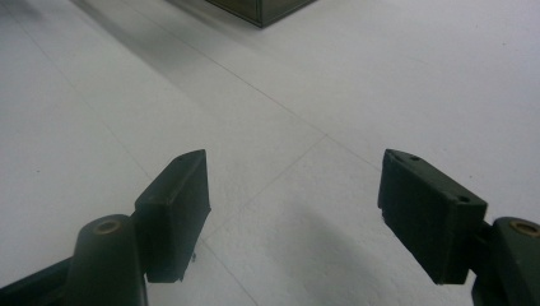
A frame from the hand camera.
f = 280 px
1. In the actual world, point (489, 288) is how far from point (302, 158) in centimeters? Return JSON.
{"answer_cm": 10.7}
2. Depth-wise, which is further back, point (195, 55) or point (489, 288)? Return JSON.
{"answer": "point (195, 55)"}
3. Can you tell how far point (506, 28) is from the camera in centimeters? Return JSON.
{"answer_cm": 23.6}
4. how far between point (203, 237) and point (480, 158)
(Unit: centimeters) Return JSON.
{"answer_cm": 15.9}
5. Give me the range from the camera to point (182, 233). (Unit: centimeters) Return JSON.
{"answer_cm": 7.4}
